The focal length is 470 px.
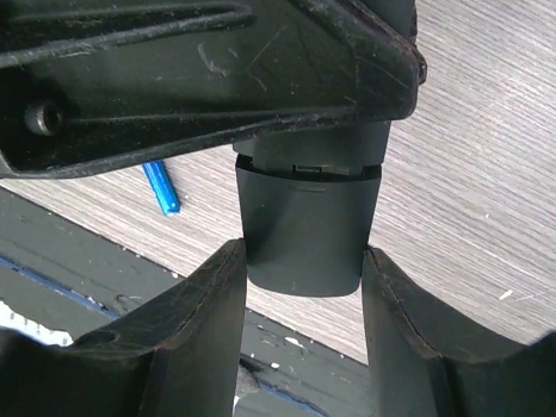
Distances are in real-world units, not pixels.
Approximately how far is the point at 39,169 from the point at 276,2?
2.13 inches

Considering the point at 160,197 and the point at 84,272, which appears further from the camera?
the point at 84,272

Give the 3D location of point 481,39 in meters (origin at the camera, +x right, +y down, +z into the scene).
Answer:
(0.090, -0.075, 0.199)

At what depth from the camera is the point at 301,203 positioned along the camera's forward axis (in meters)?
0.123

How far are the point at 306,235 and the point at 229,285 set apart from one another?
3.0cm

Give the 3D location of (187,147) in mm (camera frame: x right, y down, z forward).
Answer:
(-18, -12, 93)

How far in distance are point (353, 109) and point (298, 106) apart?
0.035 feet

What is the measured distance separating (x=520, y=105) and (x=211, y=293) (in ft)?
0.588

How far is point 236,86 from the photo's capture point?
90 mm

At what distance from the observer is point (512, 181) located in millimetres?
226

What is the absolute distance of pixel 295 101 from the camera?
0.091 meters

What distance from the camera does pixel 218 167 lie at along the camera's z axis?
26.3cm

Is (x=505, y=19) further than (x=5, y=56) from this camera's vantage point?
Yes

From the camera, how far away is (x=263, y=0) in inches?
3.08

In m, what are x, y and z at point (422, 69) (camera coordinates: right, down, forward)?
(0.028, -0.027, 0.088)

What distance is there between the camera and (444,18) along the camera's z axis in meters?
0.198

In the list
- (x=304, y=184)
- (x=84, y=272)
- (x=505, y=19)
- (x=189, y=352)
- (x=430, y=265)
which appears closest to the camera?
(x=189, y=352)

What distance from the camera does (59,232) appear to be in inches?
12.43

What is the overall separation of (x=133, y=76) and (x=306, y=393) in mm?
294

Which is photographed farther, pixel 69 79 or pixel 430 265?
pixel 430 265

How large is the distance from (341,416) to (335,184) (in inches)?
10.60

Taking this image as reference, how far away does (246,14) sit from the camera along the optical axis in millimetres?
80

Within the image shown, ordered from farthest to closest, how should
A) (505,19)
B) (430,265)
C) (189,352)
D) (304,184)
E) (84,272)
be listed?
(84,272), (430,265), (505,19), (304,184), (189,352)
